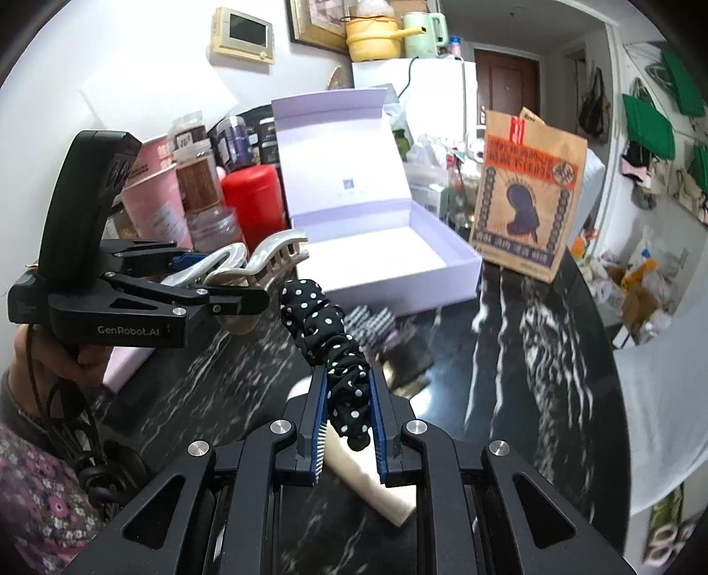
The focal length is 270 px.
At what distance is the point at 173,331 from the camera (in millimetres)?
110

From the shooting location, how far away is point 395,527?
0.496 ft

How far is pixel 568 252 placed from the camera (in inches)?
16.08

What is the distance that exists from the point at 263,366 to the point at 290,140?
40.3 cm

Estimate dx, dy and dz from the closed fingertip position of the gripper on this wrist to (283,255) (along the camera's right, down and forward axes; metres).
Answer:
(-0.051, -0.072, 0.074)

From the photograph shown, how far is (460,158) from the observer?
2.418 ft

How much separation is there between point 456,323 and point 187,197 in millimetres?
409

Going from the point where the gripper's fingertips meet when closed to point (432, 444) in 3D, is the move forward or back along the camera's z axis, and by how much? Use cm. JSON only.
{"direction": "back", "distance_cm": 6.4}

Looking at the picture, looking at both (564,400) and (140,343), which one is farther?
(564,400)

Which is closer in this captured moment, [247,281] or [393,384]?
[247,281]

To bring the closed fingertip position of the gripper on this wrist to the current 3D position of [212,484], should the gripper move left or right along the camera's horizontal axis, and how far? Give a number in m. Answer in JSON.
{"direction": "left", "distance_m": 0.037}

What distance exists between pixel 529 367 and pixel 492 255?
204 mm

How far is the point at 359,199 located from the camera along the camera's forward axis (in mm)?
454

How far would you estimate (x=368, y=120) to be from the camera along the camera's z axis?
1.492 ft

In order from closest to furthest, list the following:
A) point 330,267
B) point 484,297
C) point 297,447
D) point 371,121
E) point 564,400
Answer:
point 297,447 → point 564,400 → point 484,297 → point 330,267 → point 371,121

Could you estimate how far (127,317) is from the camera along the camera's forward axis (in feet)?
0.306

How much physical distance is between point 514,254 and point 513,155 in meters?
0.150

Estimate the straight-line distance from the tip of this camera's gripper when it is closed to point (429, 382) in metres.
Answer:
0.150

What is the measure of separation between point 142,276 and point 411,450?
208 mm

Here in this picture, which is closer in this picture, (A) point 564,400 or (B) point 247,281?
(B) point 247,281

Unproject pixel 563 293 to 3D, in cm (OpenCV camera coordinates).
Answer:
(33.2, -1.4, 32.5)

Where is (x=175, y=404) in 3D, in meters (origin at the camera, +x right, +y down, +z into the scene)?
(-0.195, 0.115, 0.245)

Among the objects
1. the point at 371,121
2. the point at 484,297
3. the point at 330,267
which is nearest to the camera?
the point at 484,297

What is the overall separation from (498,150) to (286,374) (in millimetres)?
392

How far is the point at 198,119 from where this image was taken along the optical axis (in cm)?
33.9

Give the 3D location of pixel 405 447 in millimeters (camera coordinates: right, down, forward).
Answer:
(17, 42, 70)

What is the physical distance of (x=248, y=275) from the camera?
0.167 metres
